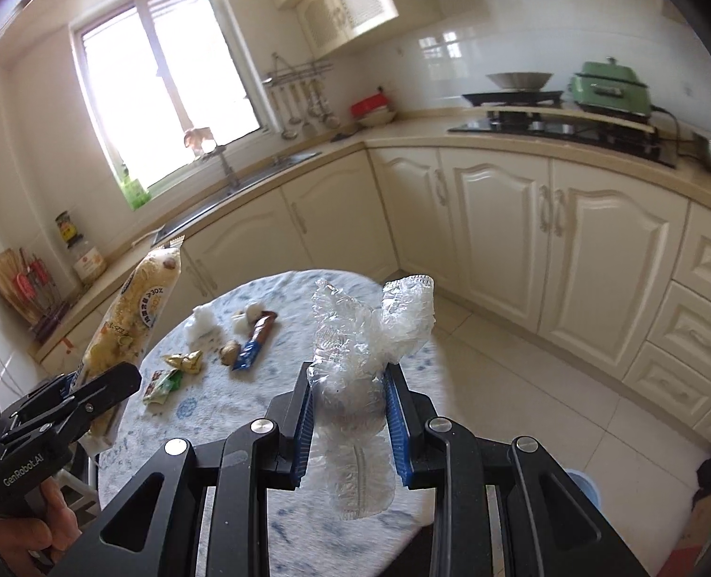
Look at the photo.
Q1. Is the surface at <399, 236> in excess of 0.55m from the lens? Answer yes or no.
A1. Yes

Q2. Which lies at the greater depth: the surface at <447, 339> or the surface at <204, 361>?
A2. surface at <447, 339>

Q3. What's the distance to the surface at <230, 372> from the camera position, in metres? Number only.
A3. 0.360

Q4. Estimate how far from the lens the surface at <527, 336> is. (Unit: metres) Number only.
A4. 0.965

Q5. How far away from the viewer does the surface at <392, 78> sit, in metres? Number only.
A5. 1.341

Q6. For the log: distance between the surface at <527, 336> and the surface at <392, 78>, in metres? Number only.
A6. 1.499

